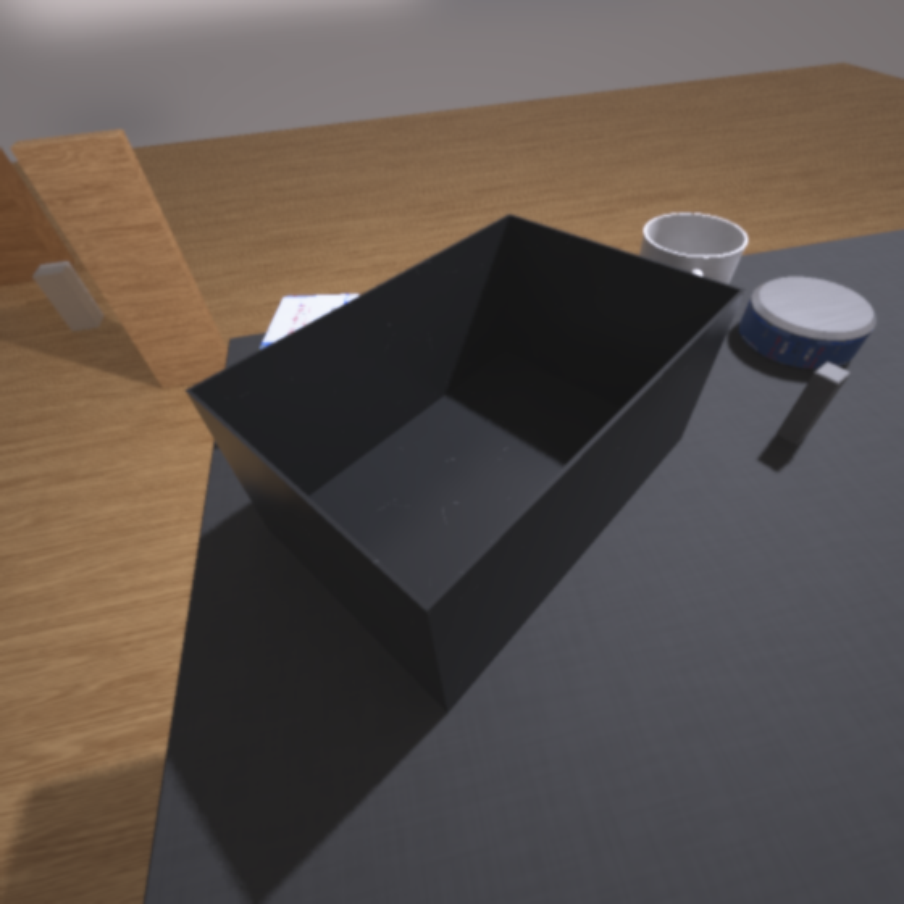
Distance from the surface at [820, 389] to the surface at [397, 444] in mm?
268
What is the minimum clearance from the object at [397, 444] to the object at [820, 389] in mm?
63
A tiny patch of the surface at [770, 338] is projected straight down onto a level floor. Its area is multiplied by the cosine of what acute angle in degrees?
90
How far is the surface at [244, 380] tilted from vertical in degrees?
0
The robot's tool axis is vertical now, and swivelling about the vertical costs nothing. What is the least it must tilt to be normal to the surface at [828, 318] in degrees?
0
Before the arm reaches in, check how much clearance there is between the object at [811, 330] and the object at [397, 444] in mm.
118
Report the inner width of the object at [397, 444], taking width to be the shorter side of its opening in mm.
153
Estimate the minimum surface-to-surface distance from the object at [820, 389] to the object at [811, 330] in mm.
63
